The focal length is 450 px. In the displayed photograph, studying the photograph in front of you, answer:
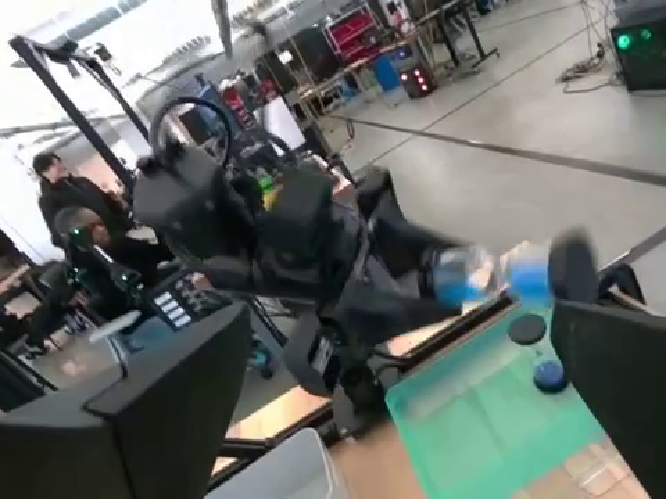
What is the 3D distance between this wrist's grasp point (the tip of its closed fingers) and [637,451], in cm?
5.2

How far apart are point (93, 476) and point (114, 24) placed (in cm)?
547.5

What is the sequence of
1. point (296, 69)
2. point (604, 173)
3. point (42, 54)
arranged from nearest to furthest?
point (42, 54) → point (604, 173) → point (296, 69)

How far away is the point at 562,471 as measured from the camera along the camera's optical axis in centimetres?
47.2

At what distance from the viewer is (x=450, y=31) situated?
18.331 feet

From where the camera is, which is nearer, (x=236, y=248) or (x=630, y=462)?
(x=630, y=462)

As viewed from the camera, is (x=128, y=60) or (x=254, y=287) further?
(x=128, y=60)

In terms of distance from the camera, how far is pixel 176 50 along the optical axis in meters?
4.797

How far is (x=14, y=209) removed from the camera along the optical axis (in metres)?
4.773

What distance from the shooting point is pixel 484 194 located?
3.033m

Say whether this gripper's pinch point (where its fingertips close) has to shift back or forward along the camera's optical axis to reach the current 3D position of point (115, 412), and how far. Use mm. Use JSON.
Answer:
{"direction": "back", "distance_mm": 47}

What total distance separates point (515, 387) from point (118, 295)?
196.5 cm

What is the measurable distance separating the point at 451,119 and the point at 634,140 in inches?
100.94

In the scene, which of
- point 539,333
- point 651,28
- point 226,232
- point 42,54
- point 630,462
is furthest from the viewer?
point 651,28

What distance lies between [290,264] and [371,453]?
0.434 metres

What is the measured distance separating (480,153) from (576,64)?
4.956ft

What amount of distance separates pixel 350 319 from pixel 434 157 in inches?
164.07

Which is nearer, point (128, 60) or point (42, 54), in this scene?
point (42, 54)

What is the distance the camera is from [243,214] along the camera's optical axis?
1.095 ft

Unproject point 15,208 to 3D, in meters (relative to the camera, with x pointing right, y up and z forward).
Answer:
(-3.214, 0.417, 4.779)

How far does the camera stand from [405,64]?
5.614 m

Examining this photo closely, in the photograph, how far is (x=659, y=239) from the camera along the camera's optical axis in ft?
5.958

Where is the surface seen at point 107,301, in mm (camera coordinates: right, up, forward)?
(-1029, -238, 2134)

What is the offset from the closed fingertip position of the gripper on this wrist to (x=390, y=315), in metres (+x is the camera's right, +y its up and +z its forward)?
(0.020, -0.026, 0.186)

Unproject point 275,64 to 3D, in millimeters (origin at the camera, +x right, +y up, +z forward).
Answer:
(-652, 2130, 5201)

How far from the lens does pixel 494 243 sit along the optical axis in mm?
2486

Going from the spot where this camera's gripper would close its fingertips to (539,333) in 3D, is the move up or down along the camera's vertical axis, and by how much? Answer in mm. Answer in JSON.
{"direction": "down", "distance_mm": 82}
